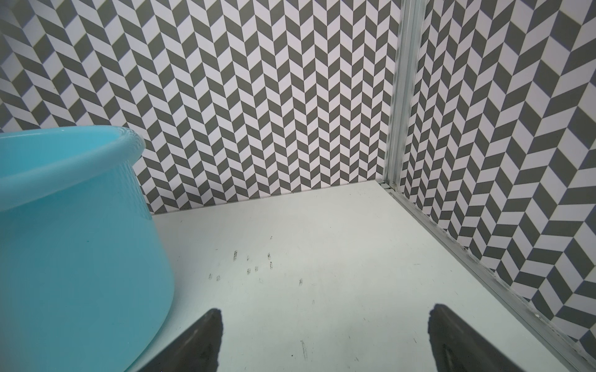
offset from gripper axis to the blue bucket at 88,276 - Left: 160mm, down: 24mm.
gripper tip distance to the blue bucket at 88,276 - 167mm.
